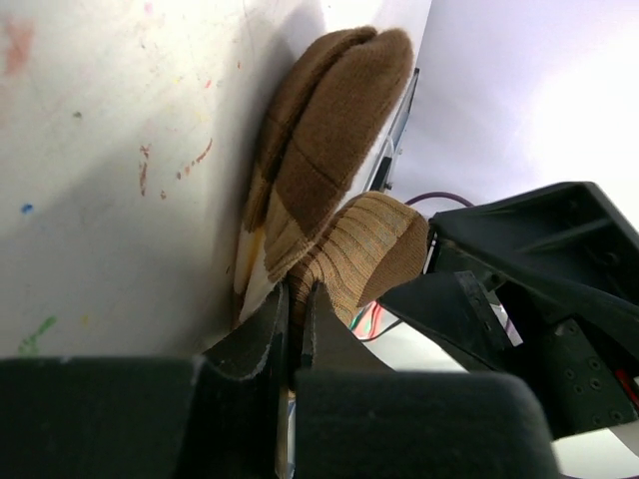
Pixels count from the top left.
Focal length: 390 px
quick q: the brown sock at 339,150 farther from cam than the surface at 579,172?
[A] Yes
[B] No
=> [B]
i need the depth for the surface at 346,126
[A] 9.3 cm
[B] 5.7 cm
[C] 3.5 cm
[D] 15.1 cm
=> [A]
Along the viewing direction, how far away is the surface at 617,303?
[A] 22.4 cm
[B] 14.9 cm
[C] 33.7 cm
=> [B]
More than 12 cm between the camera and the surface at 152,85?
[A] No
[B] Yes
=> [A]
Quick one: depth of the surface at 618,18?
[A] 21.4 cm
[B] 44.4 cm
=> [B]
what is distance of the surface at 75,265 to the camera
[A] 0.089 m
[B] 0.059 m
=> [B]
